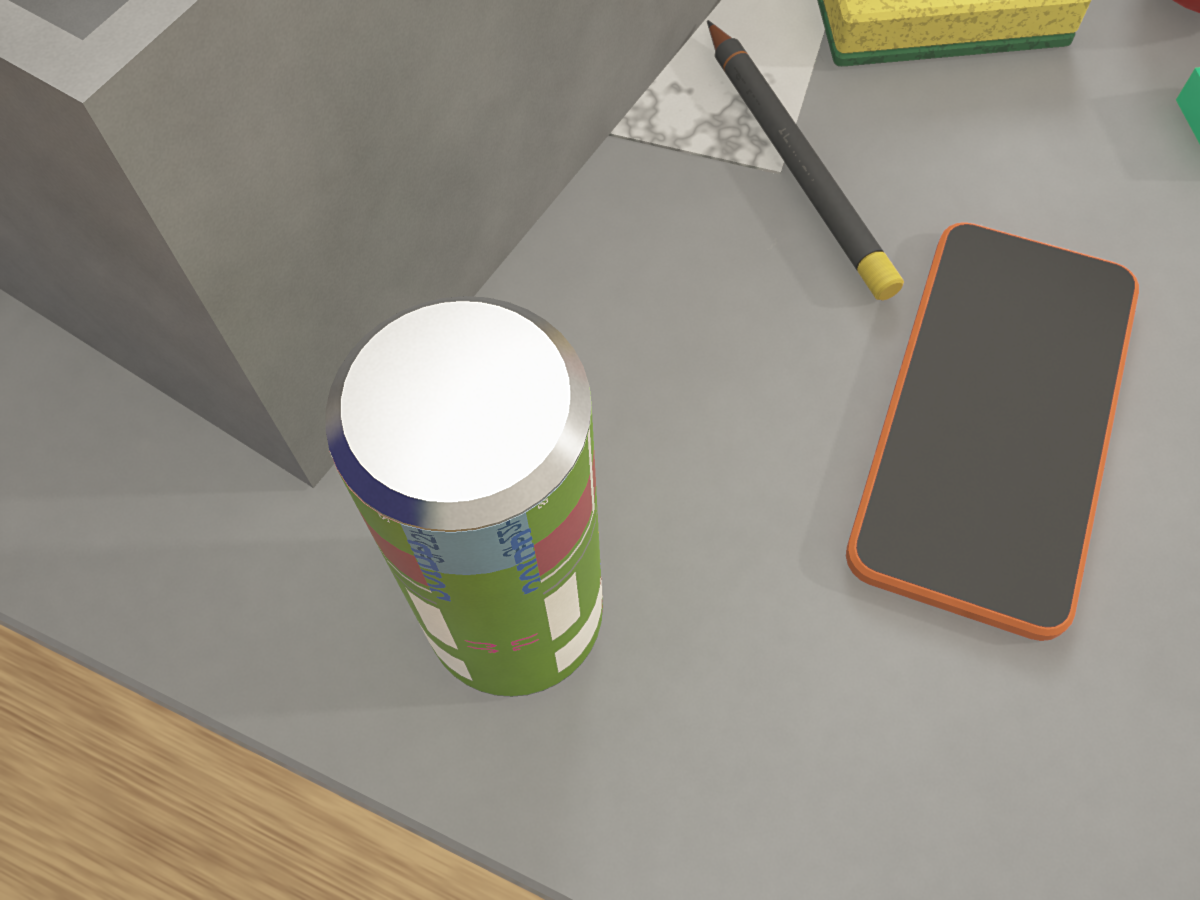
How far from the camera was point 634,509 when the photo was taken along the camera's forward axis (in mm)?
353

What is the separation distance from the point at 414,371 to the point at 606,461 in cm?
14.6

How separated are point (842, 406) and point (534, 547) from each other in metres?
0.171

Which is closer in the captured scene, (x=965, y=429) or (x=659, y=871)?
(x=659, y=871)

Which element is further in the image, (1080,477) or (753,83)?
(753,83)

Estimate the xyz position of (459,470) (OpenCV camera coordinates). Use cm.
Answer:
(-2.7, 0.4, 21.1)

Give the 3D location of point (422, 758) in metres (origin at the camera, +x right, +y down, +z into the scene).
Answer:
(-0.051, 0.088, 0.320)

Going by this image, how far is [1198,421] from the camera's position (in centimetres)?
36.3

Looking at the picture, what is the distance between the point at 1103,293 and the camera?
376 millimetres

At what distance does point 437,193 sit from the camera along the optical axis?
332 mm

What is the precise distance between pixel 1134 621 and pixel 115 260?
11.90 inches

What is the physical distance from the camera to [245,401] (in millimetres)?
317

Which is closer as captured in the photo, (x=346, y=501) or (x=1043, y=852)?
(x=1043, y=852)

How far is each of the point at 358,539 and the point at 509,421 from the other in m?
0.150

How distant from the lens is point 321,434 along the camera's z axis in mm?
344

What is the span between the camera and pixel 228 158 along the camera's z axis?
0.246 metres

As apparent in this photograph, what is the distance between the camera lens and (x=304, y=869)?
1.032 metres
